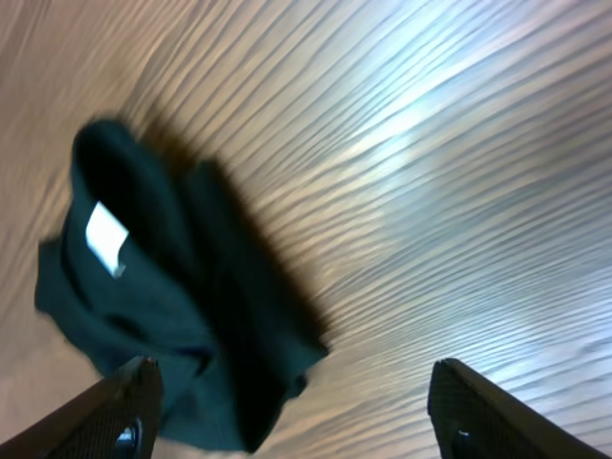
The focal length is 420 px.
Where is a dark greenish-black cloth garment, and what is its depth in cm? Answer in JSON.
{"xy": [198, 307], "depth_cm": 24.1}
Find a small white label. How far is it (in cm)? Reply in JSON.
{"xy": [107, 233], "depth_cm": 23.4}
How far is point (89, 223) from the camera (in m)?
0.24
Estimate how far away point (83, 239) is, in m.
0.25
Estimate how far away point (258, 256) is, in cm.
28.0
